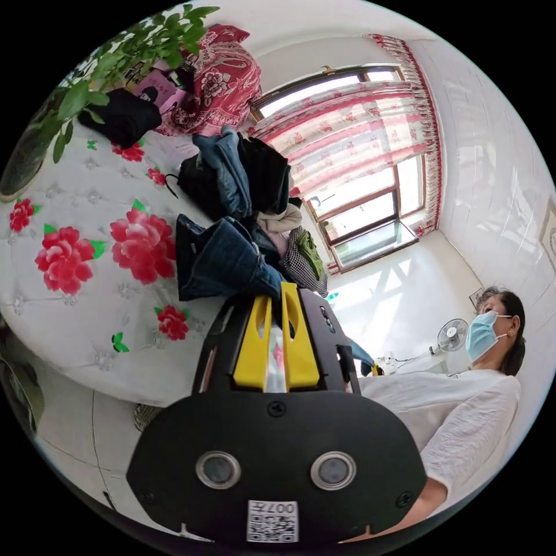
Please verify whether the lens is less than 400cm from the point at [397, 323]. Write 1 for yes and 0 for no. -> 1
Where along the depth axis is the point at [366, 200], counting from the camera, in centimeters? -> Roughly 226.5cm from the viewpoint.
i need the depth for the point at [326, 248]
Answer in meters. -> 2.911m.
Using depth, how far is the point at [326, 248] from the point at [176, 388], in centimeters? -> Somewhere around 299.8cm.
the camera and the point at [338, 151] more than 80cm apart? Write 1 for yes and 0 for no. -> 1
